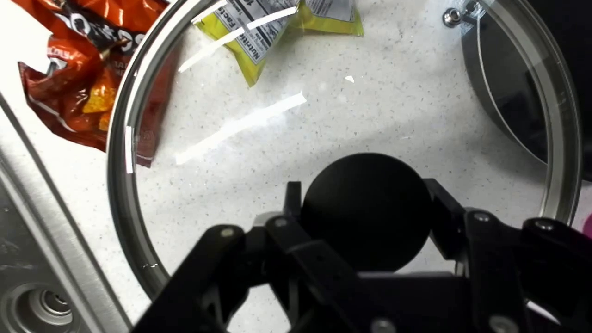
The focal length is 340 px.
Q: From the camera, how far is the spot at pixel column 3, row 168?
A: 32.2 centimetres
Q: What's the depth of the spot at pixel column 209, row 140 in this frame?
A: 31.8 centimetres
Q: How far does the spot at pixel column 194, row 130 lie from the point of view of this shot?
A: 31.6 centimetres
Q: how far away is the spot at pixel column 414, row 74 from the camera in this shot
A: 30.6 centimetres
Q: Determine whether the spot at pixel column 259, row 211 is located at a distance greater than 82 centimetres from the camera.
A: no
